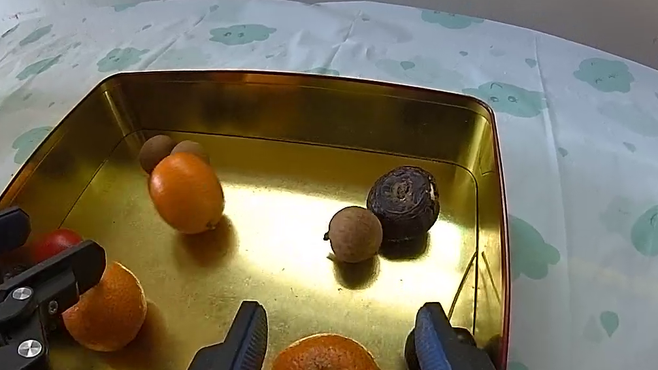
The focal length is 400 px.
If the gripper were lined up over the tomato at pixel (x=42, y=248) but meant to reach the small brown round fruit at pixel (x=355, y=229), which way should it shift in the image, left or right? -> right
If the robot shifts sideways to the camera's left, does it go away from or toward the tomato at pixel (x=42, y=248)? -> toward
